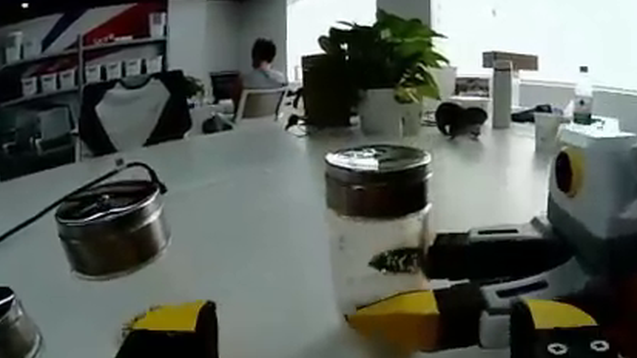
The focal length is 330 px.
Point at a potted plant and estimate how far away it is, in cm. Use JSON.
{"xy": [389, 54], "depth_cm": 86.5}
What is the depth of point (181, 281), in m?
0.242
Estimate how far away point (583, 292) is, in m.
0.119
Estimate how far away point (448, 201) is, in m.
0.424
